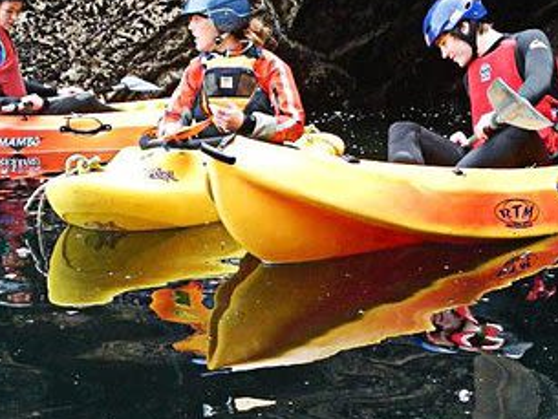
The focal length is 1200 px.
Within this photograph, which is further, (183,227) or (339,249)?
(183,227)

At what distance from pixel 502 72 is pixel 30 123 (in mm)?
4302

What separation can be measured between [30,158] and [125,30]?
3.20 metres

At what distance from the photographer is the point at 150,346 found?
4726mm

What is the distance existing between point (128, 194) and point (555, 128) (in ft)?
8.03

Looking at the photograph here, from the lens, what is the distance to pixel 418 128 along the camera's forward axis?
695 centimetres

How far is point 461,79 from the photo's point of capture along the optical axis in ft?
50.7

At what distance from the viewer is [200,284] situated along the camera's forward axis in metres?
5.86

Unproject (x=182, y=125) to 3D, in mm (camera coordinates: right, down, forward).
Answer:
(-576, -499, 7292)

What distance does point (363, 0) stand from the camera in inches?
509

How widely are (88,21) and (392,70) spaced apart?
374 cm

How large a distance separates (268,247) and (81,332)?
1.32 metres

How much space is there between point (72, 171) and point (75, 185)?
12.8 inches

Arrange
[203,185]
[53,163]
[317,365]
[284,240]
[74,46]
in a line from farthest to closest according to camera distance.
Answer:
[74,46]
[53,163]
[203,185]
[284,240]
[317,365]

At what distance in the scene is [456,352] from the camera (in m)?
4.57

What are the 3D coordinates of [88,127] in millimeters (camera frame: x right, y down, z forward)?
(-1503, -646, 9723)

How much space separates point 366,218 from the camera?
5.88 m

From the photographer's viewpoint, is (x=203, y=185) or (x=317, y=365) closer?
(x=317, y=365)

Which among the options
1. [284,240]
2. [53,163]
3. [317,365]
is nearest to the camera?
[317,365]

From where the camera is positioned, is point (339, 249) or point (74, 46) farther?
point (74, 46)

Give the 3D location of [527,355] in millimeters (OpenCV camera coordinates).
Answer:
(952, 558, 4537)

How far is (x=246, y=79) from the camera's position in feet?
23.1

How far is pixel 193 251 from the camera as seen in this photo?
6.66 meters
